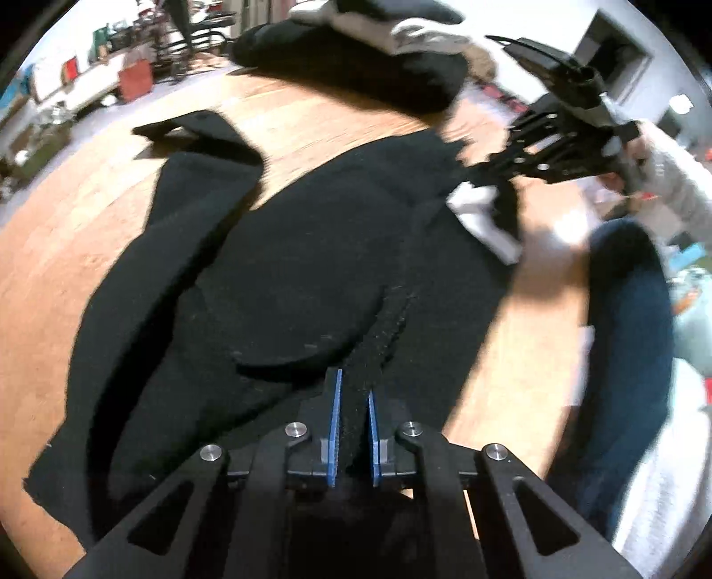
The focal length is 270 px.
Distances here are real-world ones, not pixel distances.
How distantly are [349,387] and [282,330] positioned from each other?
0.132 feet

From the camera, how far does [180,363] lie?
114mm

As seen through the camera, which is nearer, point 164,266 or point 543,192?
point 164,266

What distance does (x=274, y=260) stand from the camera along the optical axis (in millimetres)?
143

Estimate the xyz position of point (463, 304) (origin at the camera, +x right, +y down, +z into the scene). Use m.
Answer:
(0.070, -0.001, 0.163)

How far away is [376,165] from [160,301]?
17.8 cm

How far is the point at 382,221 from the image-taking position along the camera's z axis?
0.174 metres

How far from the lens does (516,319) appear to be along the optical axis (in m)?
0.180

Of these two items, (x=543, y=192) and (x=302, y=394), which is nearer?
(x=302, y=394)

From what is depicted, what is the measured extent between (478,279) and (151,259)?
206 millimetres

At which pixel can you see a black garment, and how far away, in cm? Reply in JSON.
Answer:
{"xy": [289, 250], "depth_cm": 14.8}

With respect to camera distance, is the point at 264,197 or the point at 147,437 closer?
the point at 147,437

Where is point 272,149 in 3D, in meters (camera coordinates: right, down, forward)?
(-0.072, -0.140, 0.211)

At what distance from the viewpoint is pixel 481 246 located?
19.4 cm

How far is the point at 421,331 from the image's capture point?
145 millimetres

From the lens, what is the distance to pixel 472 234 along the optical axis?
0.647ft

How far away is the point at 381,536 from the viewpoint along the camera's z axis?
0.094 m

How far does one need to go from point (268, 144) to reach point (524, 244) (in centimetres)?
25.6

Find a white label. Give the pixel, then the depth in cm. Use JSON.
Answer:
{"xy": [476, 209], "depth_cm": 21.2}

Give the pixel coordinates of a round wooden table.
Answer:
(67, 231)
